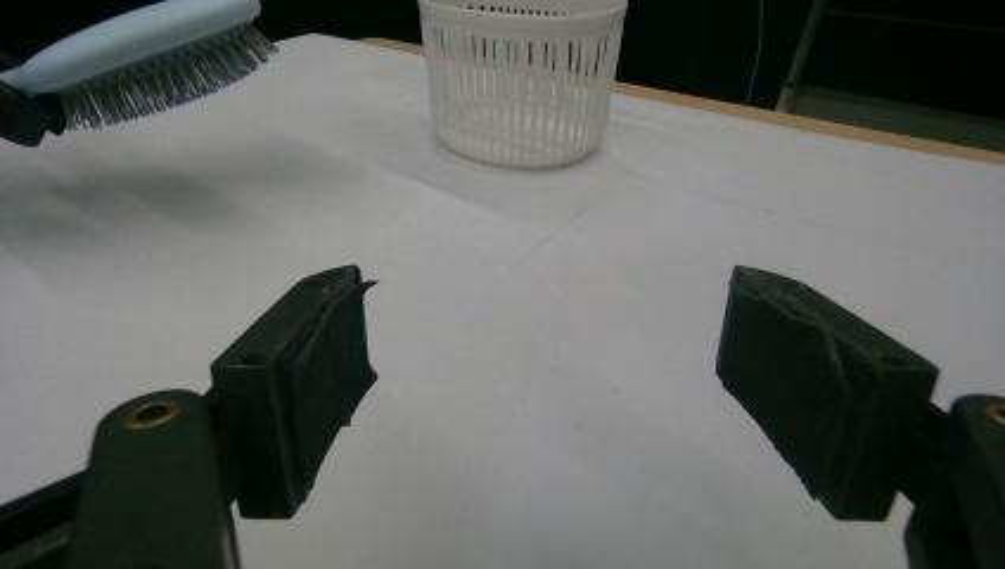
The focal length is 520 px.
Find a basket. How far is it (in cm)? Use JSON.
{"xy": [522, 77], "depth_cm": 29.8}
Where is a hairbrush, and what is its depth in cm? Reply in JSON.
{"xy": [152, 60], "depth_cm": 25.1}
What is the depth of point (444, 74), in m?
0.325
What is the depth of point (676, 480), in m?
0.163
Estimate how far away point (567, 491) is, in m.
0.160
